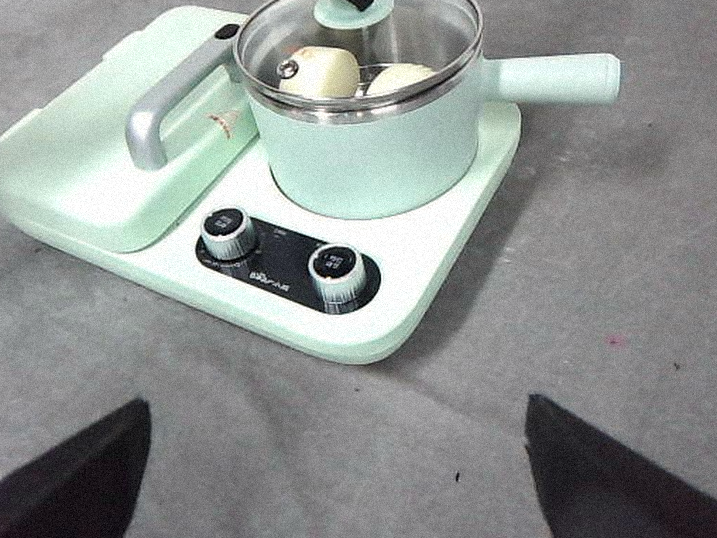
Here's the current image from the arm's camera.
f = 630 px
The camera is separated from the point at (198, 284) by 40.7 centimeters.
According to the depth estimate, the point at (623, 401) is 37.8 centimeters from the camera.
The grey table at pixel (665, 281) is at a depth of 42.7 centimeters.
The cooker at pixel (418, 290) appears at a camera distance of 38.1 centimeters.
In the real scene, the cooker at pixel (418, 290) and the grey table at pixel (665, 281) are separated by 17.2 centimeters, point to point.
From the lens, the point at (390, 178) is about 39.8 centimeters away.
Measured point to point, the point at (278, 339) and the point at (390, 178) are 12.3 centimeters apart.
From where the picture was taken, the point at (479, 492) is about 35.4 centimeters away.
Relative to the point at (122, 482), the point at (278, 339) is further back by 29.2 centimeters.
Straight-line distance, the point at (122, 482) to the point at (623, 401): 33.5 centimeters.
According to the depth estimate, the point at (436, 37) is 41.7 centimeters from the camera.
